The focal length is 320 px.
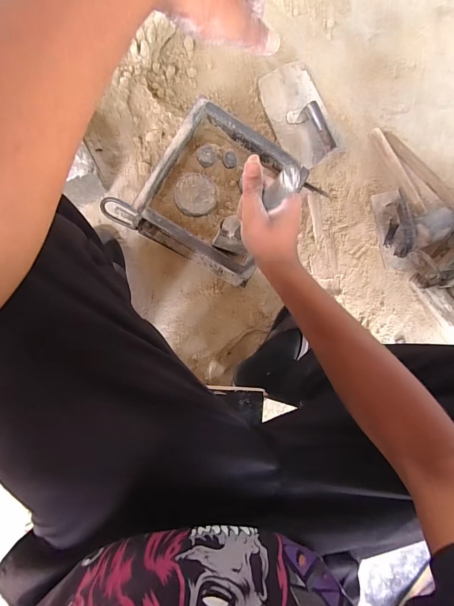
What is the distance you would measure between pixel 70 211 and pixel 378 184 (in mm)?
703

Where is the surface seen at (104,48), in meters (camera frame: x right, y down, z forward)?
(-0.059, -0.122, 0.155)

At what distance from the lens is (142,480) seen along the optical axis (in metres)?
0.299

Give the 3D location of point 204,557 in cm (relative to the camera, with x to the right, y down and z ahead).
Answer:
(-1.7, 18.6, 23.5)

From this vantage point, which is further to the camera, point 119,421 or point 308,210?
point 308,210

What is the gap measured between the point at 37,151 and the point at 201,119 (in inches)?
19.76

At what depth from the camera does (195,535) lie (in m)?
0.260

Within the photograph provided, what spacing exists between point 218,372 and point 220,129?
47.1 cm

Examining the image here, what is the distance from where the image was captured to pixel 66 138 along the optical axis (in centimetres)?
15.4

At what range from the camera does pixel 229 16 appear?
0.201 m

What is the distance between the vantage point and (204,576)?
0.730 feet

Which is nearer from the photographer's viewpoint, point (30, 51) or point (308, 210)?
point (30, 51)

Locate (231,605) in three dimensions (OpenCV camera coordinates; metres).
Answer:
(0.003, 0.212, 0.226)

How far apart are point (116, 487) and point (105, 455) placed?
0.107 ft

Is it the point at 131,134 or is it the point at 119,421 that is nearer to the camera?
the point at 119,421

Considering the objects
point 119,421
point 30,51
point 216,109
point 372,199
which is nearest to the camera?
point 30,51

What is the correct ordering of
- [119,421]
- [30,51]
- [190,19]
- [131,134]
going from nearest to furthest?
[30,51]
[190,19]
[119,421]
[131,134]

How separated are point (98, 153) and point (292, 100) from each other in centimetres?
43.1

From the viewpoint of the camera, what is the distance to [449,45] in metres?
0.778

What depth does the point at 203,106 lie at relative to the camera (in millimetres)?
559

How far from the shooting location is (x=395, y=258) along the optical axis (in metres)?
0.737

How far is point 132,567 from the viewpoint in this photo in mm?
231

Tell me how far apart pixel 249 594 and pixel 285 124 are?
30.26 inches
